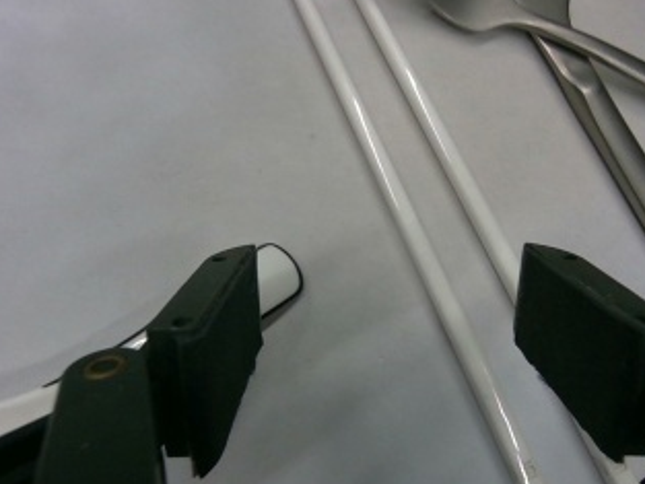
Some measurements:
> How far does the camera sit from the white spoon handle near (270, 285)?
Somewhere near 12.8 cm.
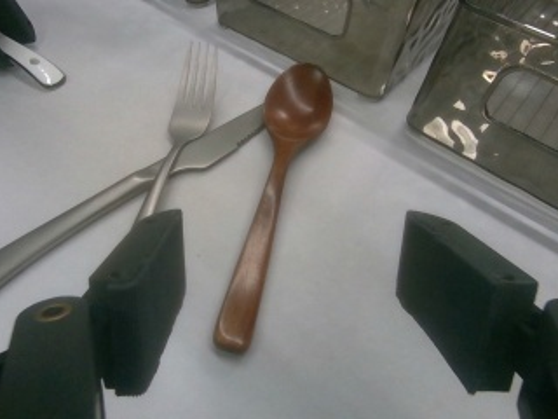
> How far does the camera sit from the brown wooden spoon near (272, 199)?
Somewhere near 19.0 cm.
